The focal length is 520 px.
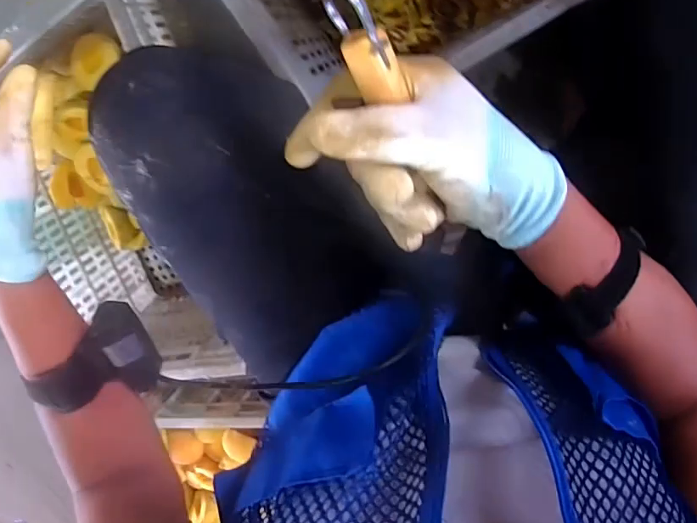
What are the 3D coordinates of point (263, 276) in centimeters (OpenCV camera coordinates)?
(-6.4, 1.1, 39.3)

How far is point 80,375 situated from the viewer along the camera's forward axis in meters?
0.318

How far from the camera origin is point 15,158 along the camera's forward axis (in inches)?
9.99

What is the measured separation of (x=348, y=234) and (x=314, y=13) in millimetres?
384

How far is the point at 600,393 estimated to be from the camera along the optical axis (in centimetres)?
25.7

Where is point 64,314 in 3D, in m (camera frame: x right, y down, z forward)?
(-0.196, 0.040, 0.325)

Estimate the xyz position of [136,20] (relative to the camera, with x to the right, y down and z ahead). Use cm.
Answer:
(-22.4, -27.2, 50.3)

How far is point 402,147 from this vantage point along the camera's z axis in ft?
0.787

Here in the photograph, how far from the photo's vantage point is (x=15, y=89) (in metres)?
0.255

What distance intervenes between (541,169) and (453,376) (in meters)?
0.147

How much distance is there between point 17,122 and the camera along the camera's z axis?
25.5cm

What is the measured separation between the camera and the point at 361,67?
24.0cm

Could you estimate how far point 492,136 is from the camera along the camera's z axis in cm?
24.8

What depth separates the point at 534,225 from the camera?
0.893 feet
